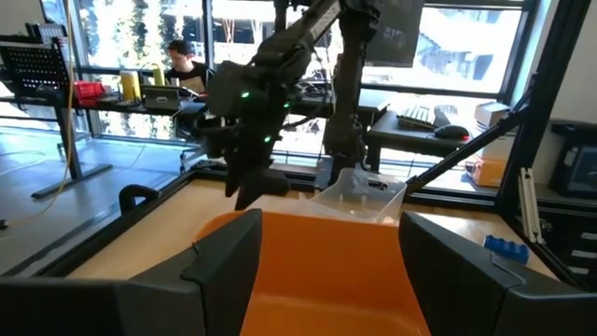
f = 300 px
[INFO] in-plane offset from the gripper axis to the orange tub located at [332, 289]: Right 1.1 inches, down 8.6 inches.
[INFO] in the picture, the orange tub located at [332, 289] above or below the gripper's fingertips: Below.
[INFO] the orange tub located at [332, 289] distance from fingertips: 12.0 inches.
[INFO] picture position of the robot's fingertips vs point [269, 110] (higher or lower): Lower.
